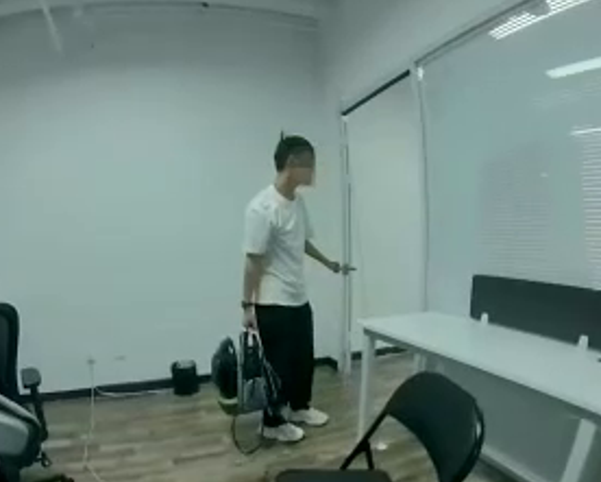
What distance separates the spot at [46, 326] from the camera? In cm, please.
205.5 centimetres.
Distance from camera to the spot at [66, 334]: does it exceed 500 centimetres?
No.
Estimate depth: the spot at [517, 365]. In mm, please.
1026 millimetres.
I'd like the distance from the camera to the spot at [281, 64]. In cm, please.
310.4 centimetres.
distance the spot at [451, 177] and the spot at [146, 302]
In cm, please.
231.3 centimetres.
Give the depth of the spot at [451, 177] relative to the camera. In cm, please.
195.9 centimetres.
